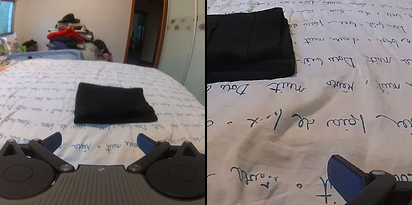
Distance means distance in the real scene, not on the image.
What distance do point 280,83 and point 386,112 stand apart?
0.385 feet

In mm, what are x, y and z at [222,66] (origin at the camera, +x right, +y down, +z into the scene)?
(-105, -45, 291)

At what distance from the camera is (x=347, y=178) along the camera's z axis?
0.364ft

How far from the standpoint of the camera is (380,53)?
0.348 m

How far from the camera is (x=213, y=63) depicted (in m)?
0.294

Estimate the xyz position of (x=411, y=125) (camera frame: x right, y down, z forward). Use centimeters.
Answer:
(10.2, 2.2, 23.1)

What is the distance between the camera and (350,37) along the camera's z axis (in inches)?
15.10

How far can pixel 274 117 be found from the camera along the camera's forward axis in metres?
0.227

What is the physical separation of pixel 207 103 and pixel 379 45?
26.4 cm

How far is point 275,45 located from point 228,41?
74 millimetres

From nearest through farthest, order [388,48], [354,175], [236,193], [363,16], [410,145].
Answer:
1. [354,175]
2. [236,193]
3. [410,145]
4. [388,48]
5. [363,16]

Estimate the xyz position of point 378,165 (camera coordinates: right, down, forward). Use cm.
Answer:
(5.7, 5.0, 19.4)

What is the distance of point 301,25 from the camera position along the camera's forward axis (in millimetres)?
413

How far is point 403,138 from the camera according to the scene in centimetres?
21.8

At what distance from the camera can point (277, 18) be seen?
40.5cm

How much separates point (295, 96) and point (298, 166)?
82 millimetres

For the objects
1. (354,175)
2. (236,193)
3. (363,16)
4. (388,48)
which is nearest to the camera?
(354,175)

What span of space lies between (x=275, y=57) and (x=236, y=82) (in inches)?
2.68

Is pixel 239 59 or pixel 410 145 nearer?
pixel 410 145

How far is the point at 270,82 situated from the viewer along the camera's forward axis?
0.900 ft

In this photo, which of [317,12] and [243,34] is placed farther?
[317,12]

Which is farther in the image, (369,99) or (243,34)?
(243,34)

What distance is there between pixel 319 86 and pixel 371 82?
6.4cm
